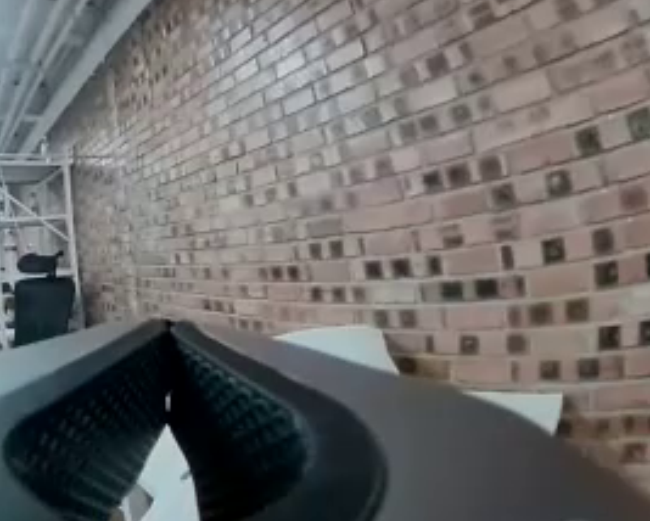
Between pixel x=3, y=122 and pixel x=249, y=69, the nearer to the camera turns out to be pixel x=249, y=69.
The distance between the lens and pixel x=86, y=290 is 2.26 metres.
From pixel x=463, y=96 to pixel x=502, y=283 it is 0.39 metres.
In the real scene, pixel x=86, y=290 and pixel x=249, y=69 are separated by 2.04 metres, point to point.
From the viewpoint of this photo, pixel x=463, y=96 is 0.77 metres away.
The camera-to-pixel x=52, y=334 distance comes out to 1.78 metres.
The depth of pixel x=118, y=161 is 1.72 metres.
